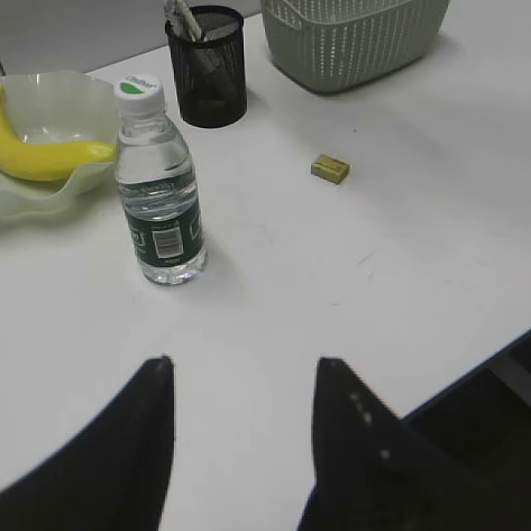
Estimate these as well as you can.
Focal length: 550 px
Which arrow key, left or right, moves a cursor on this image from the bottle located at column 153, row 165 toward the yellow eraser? right
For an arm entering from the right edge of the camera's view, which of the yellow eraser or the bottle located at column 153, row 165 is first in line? the yellow eraser
